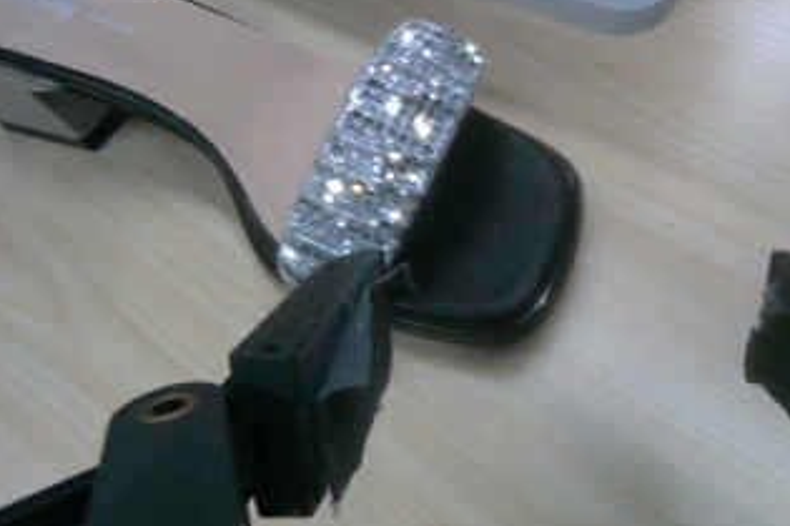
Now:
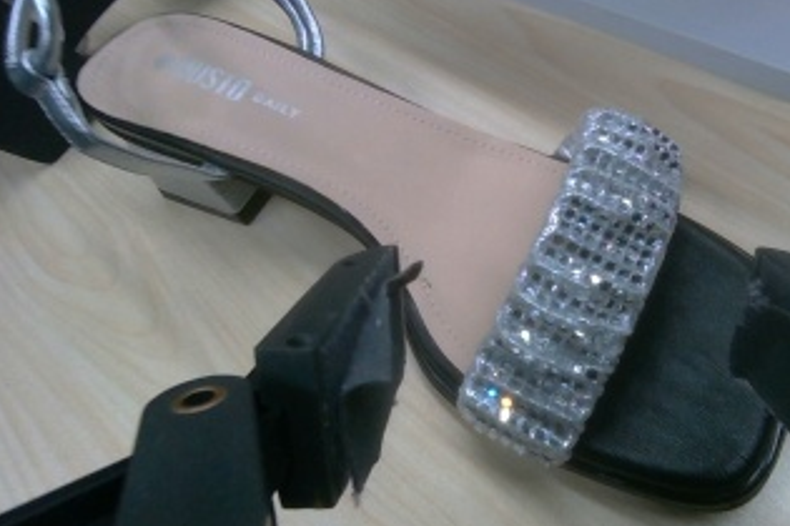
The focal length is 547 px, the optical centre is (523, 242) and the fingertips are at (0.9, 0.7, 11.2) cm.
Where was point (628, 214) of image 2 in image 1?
[419, 94]
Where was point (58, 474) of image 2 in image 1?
out of view
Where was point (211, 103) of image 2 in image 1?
[40, 19]
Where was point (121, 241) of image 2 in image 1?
out of view
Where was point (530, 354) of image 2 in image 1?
[331, 210]
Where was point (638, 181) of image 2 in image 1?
[434, 72]
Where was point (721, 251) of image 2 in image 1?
[523, 143]
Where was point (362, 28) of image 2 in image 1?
out of view
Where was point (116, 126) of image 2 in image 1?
out of view
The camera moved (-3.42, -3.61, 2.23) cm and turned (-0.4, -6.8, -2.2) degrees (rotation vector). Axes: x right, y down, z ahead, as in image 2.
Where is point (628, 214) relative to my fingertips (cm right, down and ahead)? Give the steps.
Match in image 1: (419, 94)
Lens distortion: small
With the camera's turn undone = (419, 94) rotated by (0.4, 6.8, 2.2) degrees = (491, 89)
Disparity in x = 491 − 628 = -137 px
Pixels from centre = 491 − 523 = -32 px
Depth = (focal length × move right − pixels from centre × move ahead) ÷ disparity = (547 × (-3.42) − (-32) × 2.23) ÷ (-137) = (-1870.74 − (-71.36)) ÷ (-137) = -1799.38 ÷ (-137) = 13.1 cm
Right of the camera = (x − centre x) × depth ÷ focal length = (628 − 523) × 13.1 ÷ 547 = 2.5 cm
Down from the camera = (y − centre y) × depth ÷ focal length = (214 − 242) × 13.1 ÷ 547 = -0.7 cm
From the fingertips = (right, down, depth) − fingertips = (2.5, -0.7, 13.1) − (0.9, 0.7, 11.2) = (1.6, -1.4, 1.9) cm
Between the fingers? no
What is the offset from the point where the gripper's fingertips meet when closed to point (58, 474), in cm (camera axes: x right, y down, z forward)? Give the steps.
Match in image 1: out of view, so can't triangulate
Depth by eye ≈ 16.2 cm
Right of the camera ≈ -13.9 cm
Down from the camera ≈ 7.0 cm
From the fingertips = (right, down, depth) − fingertips = (-13.9, 7.0, 16.2) − (0.9, 0.7, 11.2) = (-14.8, 6.3, 5.0) cm
Between the fingers? no
